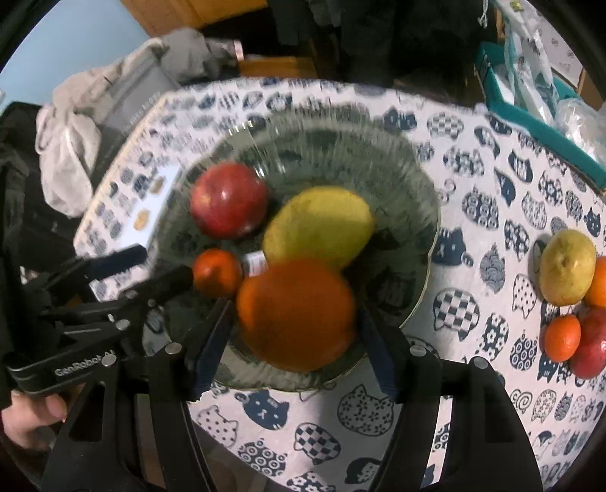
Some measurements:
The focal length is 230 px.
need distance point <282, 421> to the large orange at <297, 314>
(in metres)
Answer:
0.127 m
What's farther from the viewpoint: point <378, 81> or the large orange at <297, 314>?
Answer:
point <378, 81>
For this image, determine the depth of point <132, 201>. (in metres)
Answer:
0.320 m
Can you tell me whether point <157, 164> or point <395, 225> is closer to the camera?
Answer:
point <395, 225>
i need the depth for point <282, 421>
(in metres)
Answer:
0.148 m
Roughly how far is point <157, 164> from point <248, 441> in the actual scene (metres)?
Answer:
0.402 m
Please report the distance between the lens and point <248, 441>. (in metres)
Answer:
0.142 m
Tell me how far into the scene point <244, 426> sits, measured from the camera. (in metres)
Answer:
0.151 m
